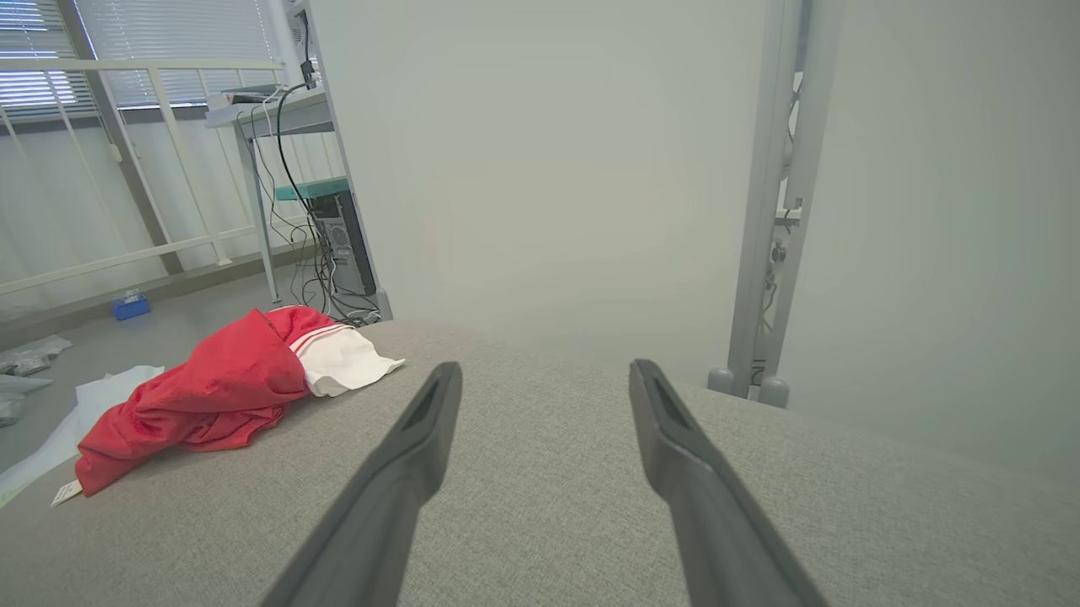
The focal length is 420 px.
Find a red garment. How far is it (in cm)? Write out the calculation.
Location: (215, 399)
Opposite edges: (179, 365), (236, 446)
Size in pixels = √((236 − 179)² + (446 − 365)²) = 99 px
True size ≈ 8.4 cm
Depth = focal length × true size / size in pixels = 420 × 8.4 / 99 = 35.6 cm
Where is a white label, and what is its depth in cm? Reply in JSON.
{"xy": [72, 487], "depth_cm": 33.8}
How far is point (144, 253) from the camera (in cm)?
215.8
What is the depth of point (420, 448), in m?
0.077
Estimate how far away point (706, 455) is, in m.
0.076
